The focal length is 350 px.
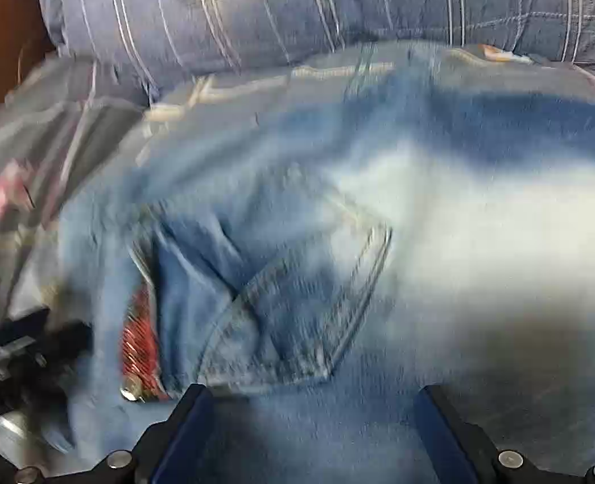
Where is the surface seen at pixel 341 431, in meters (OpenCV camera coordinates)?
(0.016, 0.067, 0.111)

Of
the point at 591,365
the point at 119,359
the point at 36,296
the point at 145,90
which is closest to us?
the point at 591,365

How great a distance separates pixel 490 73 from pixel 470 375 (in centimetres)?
26.0

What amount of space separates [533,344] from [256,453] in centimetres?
11.6

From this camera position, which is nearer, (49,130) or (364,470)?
(364,470)

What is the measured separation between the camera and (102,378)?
5.52 inches

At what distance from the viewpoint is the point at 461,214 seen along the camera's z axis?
0.139 meters

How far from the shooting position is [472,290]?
5.00 inches

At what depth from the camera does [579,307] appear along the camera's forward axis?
0.109m

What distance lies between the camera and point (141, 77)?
0.447 meters

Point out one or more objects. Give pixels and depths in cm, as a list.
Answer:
- jeans [419, 264]: 13.6 cm
- stitched back pocket [300, 315]: 13.4 cm

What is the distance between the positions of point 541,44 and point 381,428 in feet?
1.448

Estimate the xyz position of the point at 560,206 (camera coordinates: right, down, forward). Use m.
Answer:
(0.119, -0.021, 0.127)

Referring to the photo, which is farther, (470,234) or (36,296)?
(36,296)

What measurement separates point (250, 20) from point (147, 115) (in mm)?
188

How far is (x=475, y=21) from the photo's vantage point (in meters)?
0.306

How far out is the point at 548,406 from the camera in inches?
3.66

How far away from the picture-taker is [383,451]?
0.341ft
